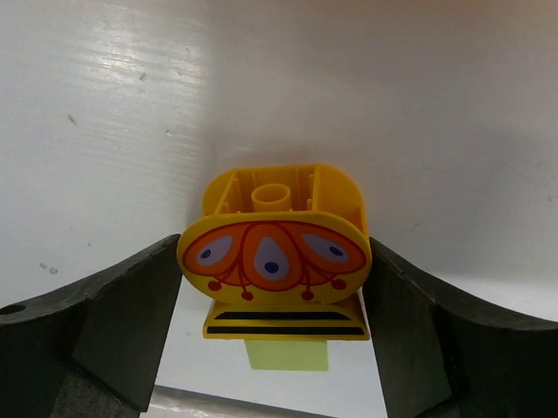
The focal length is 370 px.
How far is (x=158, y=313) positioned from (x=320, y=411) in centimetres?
14.5

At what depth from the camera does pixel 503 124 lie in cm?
11.9

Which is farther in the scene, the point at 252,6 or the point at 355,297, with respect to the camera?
the point at 355,297

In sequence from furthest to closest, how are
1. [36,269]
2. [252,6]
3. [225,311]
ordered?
[36,269]
[225,311]
[252,6]

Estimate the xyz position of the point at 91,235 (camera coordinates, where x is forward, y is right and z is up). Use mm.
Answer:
(163, -82, -12)

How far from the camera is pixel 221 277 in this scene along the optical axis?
119mm

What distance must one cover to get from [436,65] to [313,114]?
0.132 feet

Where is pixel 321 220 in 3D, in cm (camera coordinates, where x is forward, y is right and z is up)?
(10.5, 1.2, -0.3)

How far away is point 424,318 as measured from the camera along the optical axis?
80mm

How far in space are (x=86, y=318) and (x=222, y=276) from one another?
0.149ft

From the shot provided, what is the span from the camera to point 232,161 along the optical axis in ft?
0.447

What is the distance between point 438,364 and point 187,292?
0.128 meters

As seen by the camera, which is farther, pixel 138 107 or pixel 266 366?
pixel 266 366

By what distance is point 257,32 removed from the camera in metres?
0.111

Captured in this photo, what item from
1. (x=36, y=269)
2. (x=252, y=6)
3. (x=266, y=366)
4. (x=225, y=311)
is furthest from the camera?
(x=36, y=269)

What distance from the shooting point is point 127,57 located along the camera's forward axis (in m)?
0.119

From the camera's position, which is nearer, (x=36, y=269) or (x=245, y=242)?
(x=245, y=242)

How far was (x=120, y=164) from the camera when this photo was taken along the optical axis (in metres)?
0.142

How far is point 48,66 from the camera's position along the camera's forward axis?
124 mm

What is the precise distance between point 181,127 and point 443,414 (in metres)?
0.113

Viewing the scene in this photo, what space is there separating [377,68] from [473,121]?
37 mm

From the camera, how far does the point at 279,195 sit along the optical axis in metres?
0.121

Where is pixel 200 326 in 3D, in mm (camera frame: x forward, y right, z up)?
(190, -40, -59)
